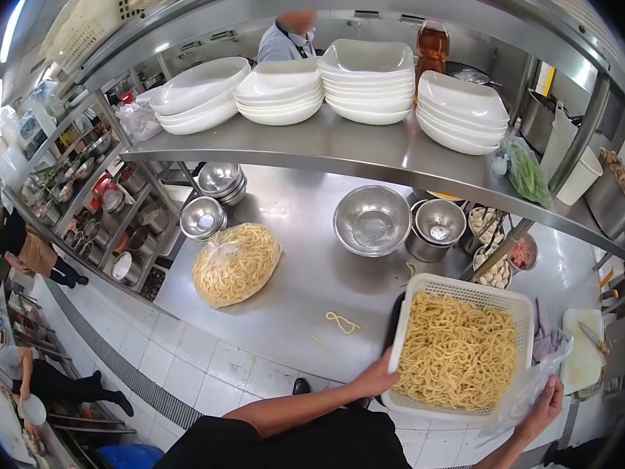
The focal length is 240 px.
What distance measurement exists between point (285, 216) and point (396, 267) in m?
0.433

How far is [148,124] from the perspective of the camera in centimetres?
44.3

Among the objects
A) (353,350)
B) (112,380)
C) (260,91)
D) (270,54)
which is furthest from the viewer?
(112,380)

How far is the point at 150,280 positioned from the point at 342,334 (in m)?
1.620

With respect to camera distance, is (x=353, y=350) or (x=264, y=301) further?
(x=264, y=301)

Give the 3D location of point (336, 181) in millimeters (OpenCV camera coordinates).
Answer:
(95, -212, 943)

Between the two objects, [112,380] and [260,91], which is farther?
[112,380]

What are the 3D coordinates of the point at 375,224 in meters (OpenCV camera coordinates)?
(0.205, -0.031, 0.765)

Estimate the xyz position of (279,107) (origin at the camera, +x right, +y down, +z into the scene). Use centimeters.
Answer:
(-5.3, -21.1, 35.7)

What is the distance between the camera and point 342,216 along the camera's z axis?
74.9 centimetres

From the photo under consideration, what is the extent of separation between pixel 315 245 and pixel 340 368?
0.396 meters

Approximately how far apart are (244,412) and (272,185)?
855mm

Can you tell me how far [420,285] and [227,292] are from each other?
1.724ft

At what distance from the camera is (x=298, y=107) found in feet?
1.188

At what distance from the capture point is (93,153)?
776 millimetres

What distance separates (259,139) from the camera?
456 mm

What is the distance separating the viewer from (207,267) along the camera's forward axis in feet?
2.107

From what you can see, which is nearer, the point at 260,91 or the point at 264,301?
the point at 260,91

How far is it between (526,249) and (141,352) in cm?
252.9

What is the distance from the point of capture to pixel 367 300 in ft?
2.191

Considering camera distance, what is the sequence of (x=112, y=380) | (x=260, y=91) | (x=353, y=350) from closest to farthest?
(x=260, y=91) < (x=353, y=350) < (x=112, y=380)

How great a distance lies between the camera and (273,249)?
2.385 feet

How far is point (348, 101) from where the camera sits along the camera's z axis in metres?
0.340
